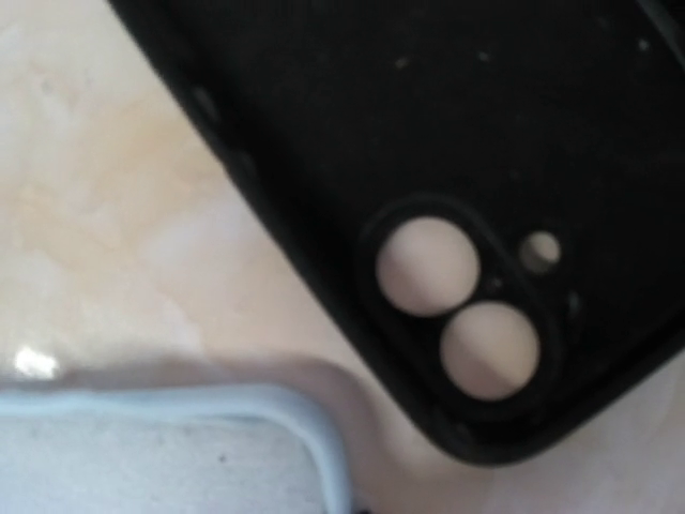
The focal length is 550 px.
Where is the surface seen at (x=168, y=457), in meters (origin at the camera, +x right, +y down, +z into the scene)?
(-0.033, 0.039, 0.101)

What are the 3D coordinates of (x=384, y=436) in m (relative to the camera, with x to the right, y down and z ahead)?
(0.008, 0.031, 0.093)

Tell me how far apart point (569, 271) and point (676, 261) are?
0.02 meters

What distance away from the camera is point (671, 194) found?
0.08 metres

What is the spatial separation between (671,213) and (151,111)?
9.2cm

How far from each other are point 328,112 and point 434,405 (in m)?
0.05

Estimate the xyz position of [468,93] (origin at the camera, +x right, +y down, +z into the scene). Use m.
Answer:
(0.021, -0.026, 0.082)

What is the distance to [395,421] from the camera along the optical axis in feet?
0.30

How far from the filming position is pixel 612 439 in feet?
0.28

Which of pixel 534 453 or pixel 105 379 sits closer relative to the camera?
pixel 534 453

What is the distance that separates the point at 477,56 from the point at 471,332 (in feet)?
0.14

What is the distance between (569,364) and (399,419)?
30mm

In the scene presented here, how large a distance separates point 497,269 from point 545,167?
0.057ft

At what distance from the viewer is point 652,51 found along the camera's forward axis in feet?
0.25

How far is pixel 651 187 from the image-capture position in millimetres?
77

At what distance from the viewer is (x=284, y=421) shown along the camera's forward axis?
94mm

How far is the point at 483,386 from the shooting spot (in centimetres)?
8.6

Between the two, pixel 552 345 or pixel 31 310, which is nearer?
pixel 552 345

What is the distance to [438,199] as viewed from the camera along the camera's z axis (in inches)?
3.34

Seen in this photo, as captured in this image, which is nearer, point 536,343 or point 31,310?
point 536,343

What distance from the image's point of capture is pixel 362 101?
8.6 centimetres
